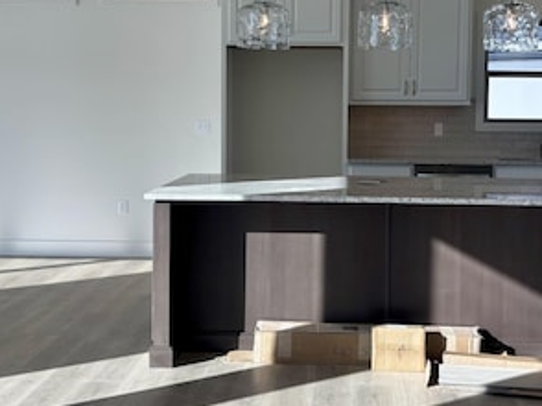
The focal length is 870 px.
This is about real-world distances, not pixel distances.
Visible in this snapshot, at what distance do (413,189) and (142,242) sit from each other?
342 cm

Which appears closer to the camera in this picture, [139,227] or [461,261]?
[461,261]

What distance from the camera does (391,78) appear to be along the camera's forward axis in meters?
6.84

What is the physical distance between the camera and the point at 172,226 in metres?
4.71

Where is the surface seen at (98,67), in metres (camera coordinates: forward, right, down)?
(7.41, -1.46, -1.16)

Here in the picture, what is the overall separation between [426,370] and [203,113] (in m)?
3.62

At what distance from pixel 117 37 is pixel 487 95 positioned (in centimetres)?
314

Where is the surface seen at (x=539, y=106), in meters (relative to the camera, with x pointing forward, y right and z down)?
(7.03, 2.20, -0.79)

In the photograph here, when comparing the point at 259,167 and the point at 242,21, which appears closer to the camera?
the point at 242,21

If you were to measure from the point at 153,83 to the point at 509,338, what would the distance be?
3.92 m

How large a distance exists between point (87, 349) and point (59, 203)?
9.45 feet

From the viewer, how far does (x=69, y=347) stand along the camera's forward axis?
495cm

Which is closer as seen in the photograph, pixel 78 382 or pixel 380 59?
pixel 78 382

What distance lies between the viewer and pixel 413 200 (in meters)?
4.34

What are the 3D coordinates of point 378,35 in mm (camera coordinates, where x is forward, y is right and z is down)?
(4814, 605, -936)

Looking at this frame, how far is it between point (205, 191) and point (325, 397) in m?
1.23

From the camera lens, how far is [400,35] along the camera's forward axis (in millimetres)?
4824

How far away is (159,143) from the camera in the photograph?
24.5ft

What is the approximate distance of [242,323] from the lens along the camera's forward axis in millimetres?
4863

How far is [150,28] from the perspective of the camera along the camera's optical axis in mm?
7335

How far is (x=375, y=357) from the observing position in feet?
14.8
